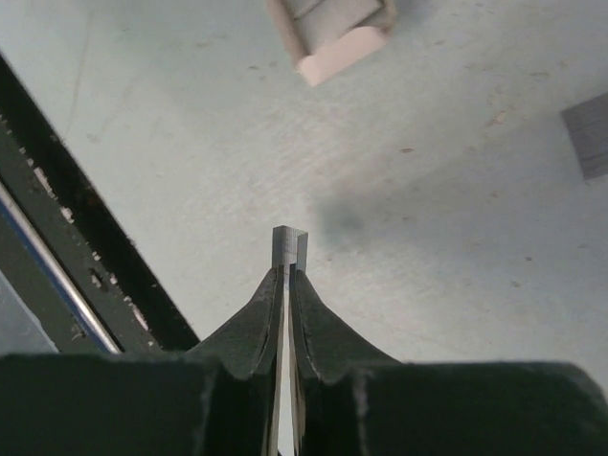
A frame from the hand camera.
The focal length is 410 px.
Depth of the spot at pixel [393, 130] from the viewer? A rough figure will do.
Maybe 14 centimetres.
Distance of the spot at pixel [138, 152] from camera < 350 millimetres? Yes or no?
yes
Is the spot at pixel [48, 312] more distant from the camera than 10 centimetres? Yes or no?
yes
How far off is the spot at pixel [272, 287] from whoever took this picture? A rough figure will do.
It's 12 centimetres away.
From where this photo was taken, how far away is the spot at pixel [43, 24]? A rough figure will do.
Estimated at 20 centimetres.
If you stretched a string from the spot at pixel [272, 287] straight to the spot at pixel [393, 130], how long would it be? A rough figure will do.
Roughly 7 centimetres.
